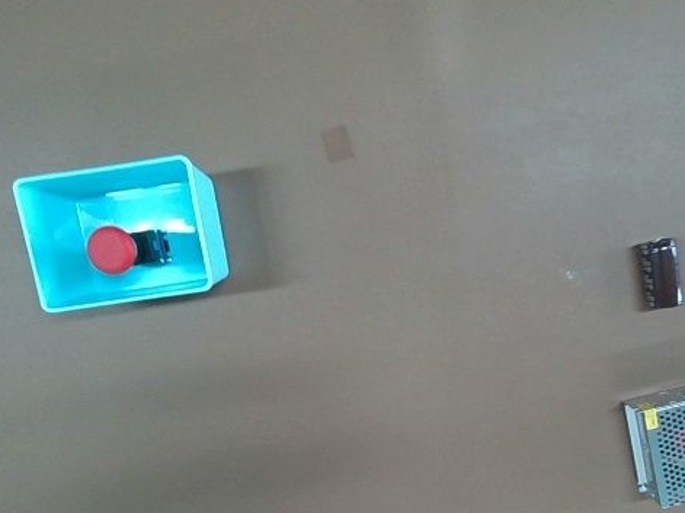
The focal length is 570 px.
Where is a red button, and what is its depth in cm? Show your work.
Position in the image: (112, 247)
Opposite edges: (89, 239), (134, 261)
Size in the image = √((134 − 89)² + (261 − 239)²) = 50 px
Actual size ≈ 3.9 cm
Distance from the camera = focal length × actual size / size in the image = 570 × 3.9 / 50 = 44.5 cm
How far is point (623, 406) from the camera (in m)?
0.550
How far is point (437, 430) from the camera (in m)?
0.554
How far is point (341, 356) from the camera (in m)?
0.542
